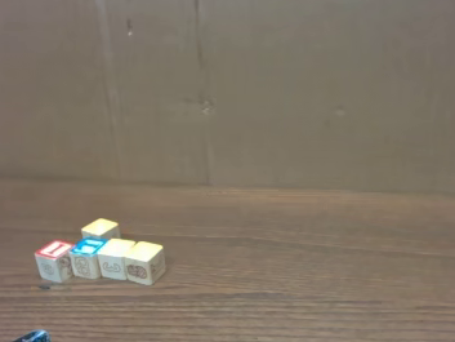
- If someone looks at this photo as it is, which side, left or right, should they search for the pale cube at pixel (110, 254)?
- Left.
- Turned upside down by a half turn, would the image show the white ice-cream block at pixel (145, 258) in its right half?
- Yes.
- To set a cup down right next to the pale cube at pixel (110, 254), which side of the image should it go on, right or left?
- Left.
